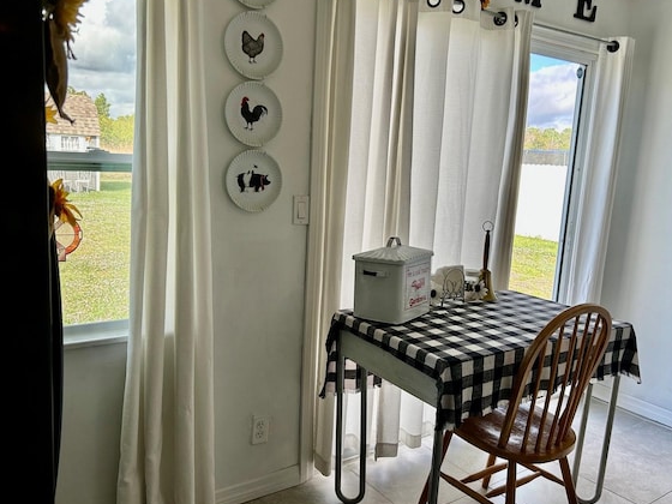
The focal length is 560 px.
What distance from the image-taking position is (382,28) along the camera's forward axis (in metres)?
2.23

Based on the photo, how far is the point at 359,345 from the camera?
201cm

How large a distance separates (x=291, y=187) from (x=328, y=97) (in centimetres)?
38

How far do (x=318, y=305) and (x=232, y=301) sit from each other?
0.36 m

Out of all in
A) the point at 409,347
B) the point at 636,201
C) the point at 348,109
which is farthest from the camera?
the point at 636,201

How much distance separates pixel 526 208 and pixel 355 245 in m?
1.29

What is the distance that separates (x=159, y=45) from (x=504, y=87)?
1602mm

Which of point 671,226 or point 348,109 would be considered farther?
point 671,226

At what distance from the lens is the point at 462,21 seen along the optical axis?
2429 mm

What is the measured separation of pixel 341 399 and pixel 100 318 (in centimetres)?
91

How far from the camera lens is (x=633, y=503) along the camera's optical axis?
93.9 inches

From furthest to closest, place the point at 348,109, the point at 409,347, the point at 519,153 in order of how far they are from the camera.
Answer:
the point at 519,153 → the point at 348,109 → the point at 409,347

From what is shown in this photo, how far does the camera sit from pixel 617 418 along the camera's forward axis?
323 centimetres

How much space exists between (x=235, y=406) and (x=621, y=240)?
2482 mm

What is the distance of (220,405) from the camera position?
217 centimetres

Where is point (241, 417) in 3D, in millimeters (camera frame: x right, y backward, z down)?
(-372, -2230, 651)

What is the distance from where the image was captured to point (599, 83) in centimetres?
311

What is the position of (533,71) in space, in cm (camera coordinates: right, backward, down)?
(105, -298, -96)

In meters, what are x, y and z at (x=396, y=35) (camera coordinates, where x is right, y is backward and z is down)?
(0.24, -2.26, -0.87)

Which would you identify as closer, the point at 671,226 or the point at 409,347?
the point at 409,347

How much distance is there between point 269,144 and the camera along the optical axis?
2102 mm

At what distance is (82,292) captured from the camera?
75.3 inches
